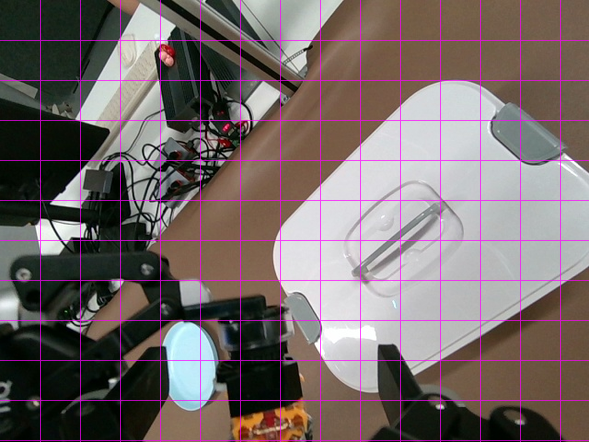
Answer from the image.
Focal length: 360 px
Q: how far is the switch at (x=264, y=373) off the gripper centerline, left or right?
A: About 0.2 centimetres left.
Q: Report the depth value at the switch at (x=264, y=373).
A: 13.9 centimetres from the camera.
